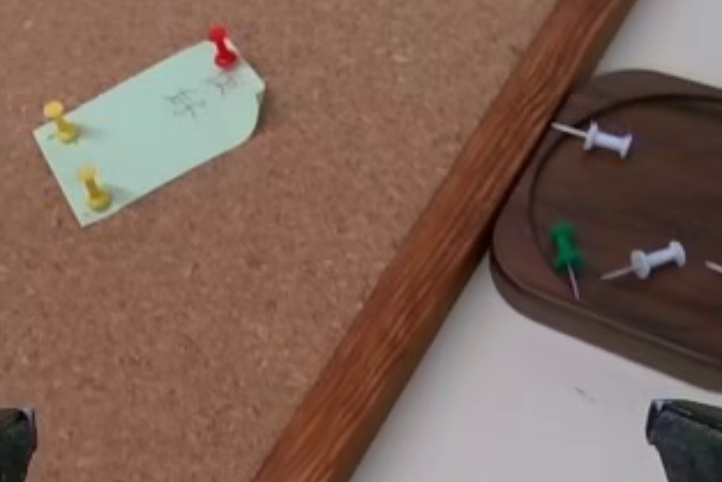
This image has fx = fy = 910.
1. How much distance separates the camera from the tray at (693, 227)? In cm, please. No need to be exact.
Roughly 25cm.
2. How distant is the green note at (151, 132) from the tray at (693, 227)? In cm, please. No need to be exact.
Estimated: 17cm.
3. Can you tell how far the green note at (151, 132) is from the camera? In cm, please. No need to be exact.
The green note at (151, 132) sits about 30cm away.
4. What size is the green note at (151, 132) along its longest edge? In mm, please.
around 75mm
